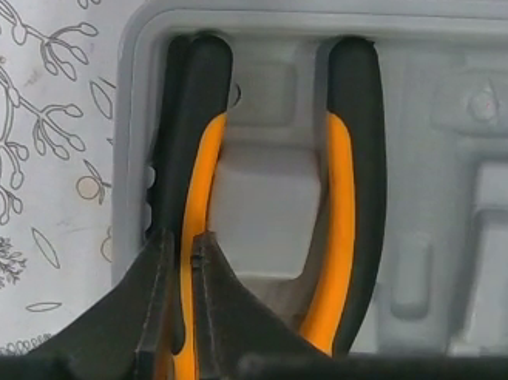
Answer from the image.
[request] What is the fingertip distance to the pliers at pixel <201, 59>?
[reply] 46 millimetres
